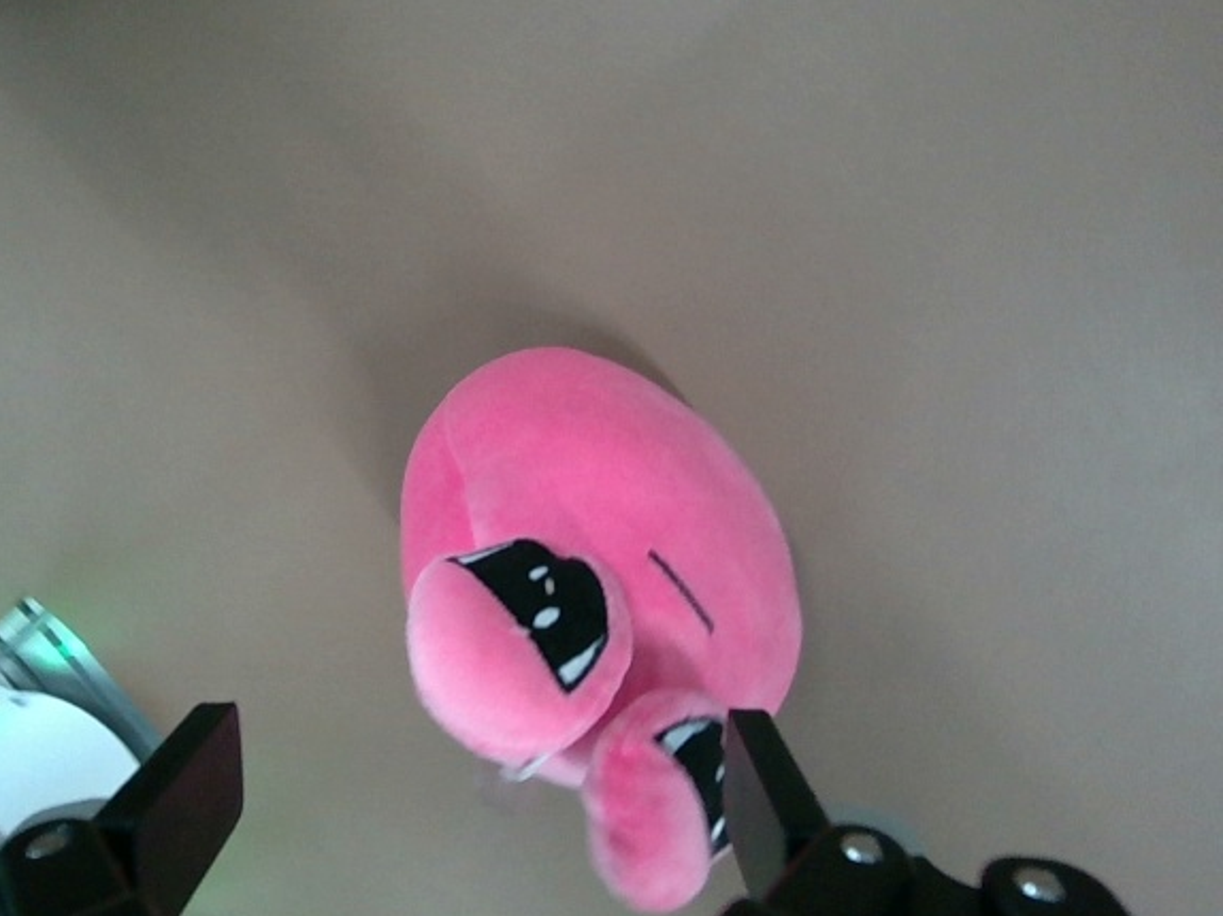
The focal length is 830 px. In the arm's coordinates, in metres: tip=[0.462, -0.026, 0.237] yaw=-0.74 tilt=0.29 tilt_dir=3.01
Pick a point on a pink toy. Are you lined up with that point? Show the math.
Pink toy: pixel (599, 584)
Going straight down, the gripper lands at: (558, 588)
Offset right in the image: about 0.010 m
Offset up in the image: about -0.003 m
Image right, in the arm's axes = (cos(yaw), sin(yaw)) = (cos(-0.74), sin(-0.74)) = (0.738, -0.674)
Image up, in the arm's axes = (-sin(yaw), cos(yaw)) = (0.674, 0.738)
Move = offset right * image right + offset up * image up = 0.010 * (0.738, -0.674) + (-0.003) * (0.674, 0.738) = (0.005, -0.009) m
Goal = tip + move = (0.462, -0.026) + (0.005, -0.009) = (0.467, -0.035) m
Length of the move = sqrt(0.005^2 + (-0.009)^2) = 0.010 m
Lined up (within 0.02 m)? 0.010 < 0.02, so yes
